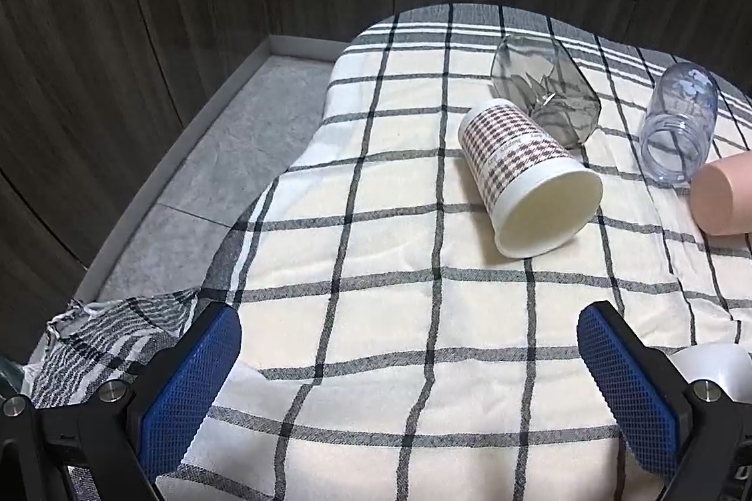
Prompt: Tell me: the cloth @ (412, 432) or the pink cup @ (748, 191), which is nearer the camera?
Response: cloth

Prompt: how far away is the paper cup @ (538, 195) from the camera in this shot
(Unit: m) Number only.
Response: 0.217

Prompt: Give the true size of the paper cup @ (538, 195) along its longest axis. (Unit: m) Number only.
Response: 0.104

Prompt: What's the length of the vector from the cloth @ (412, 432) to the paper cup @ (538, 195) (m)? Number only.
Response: 0.143

